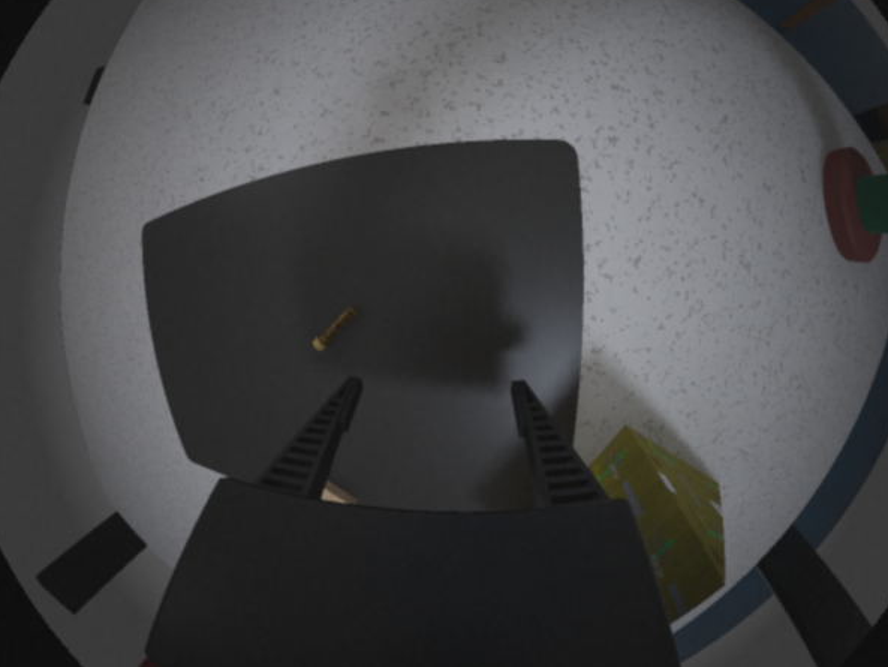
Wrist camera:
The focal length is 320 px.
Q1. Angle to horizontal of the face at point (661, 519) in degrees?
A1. 90

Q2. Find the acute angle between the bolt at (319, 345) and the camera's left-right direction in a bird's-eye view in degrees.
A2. 41

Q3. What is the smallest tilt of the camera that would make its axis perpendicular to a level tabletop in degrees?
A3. 17

